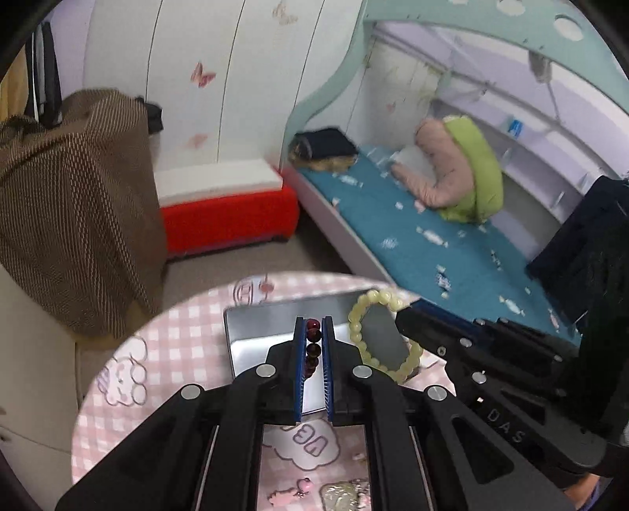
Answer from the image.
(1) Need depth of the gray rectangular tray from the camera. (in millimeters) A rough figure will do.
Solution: 180 mm
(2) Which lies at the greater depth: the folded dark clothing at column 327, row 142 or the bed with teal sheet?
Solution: the folded dark clothing
